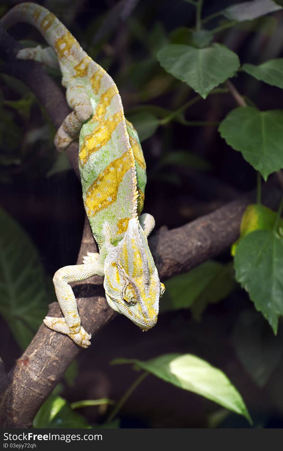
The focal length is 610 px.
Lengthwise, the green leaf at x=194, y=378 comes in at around ten centimetres.
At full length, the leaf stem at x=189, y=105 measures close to six centimetres.
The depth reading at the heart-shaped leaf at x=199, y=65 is thirty-nine centimetres.
